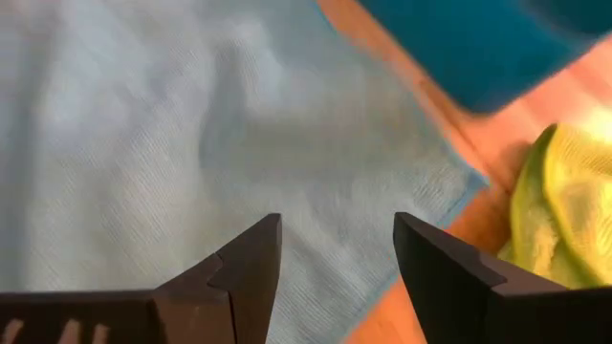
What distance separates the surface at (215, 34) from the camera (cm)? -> 18.7 centimeters.
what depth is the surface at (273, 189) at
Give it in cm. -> 15.5 centimeters.
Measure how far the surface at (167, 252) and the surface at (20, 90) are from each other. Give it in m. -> 0.126 meters.
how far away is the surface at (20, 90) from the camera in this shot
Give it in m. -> 0.167 meters.
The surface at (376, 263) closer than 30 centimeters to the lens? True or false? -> True.
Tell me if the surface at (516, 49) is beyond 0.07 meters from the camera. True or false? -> True.
